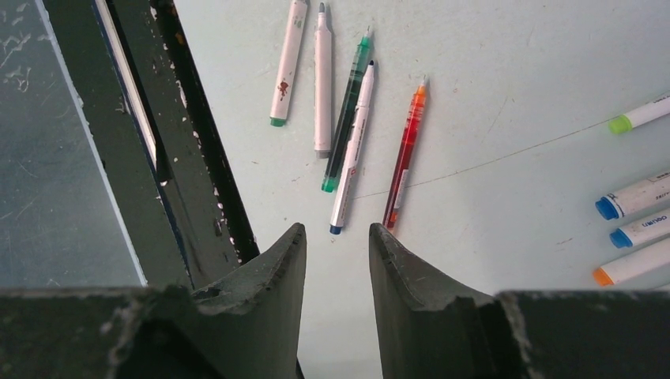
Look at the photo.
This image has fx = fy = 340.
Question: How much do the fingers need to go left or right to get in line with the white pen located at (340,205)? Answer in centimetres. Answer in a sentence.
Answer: The sideways correction needed to align the end effector with the white pen located at (340,205) is 0.3 cm to the right.

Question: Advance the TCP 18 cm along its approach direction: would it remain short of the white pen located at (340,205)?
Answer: No

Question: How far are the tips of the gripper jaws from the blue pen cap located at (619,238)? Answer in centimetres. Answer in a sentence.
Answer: Measured at the fingertips, my distance to the blue pen cap located at (619,238) is 18.6 cm.

